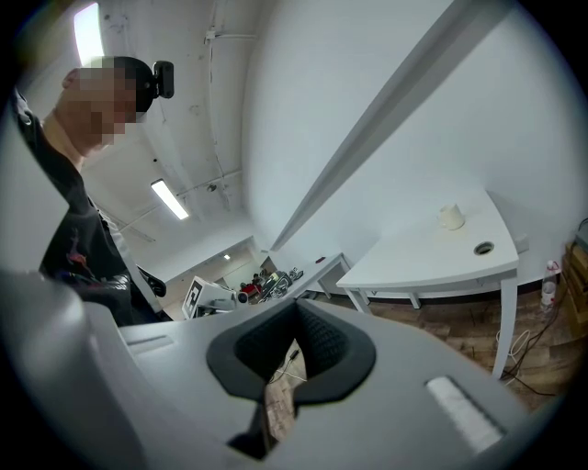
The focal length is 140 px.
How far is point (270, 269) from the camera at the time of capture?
475.8 centimetres

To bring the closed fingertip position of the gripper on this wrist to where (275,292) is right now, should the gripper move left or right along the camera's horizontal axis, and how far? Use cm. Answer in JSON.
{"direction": "left", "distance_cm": 20.3}

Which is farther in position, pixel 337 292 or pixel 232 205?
pixel 232 205

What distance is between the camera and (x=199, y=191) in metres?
2.532

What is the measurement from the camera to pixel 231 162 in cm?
235.2

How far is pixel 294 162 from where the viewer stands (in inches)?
49.98

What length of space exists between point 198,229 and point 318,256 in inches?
131.52

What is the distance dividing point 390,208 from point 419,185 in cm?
26.4

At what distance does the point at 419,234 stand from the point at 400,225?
0.896 ft

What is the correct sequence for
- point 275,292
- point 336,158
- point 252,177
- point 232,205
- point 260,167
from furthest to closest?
1. point 232,205
2. point 252,177
3. point 260,167
4. point 275,292
5. point 336,158

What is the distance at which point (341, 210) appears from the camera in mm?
1274

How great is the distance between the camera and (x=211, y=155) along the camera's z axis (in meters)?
2.038

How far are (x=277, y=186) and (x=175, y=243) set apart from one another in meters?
3.406

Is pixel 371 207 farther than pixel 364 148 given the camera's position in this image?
Yes

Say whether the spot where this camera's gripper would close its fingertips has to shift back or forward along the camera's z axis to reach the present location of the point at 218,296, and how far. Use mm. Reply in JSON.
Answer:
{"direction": "forward", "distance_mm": 72}

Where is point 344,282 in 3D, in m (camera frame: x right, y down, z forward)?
(0.269, 0.284, 0.726)

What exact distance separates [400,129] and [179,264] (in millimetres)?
4618

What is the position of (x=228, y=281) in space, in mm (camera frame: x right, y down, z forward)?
(-2681, 1967, 4966)

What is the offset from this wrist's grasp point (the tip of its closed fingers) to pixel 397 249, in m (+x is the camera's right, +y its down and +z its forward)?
(0.553, 0.044, 0.550)

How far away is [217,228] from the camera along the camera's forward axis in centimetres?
355.8

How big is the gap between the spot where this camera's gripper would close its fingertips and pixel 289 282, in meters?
1.570

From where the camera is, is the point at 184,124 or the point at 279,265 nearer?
the point at 184,124

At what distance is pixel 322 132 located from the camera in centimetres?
86.5

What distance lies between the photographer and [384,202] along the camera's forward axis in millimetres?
892

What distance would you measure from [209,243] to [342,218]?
3.500 meters

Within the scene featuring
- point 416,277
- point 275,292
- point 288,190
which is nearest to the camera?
point 416,277

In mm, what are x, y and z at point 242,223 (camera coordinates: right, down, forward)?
(-1558, -224, 3815)
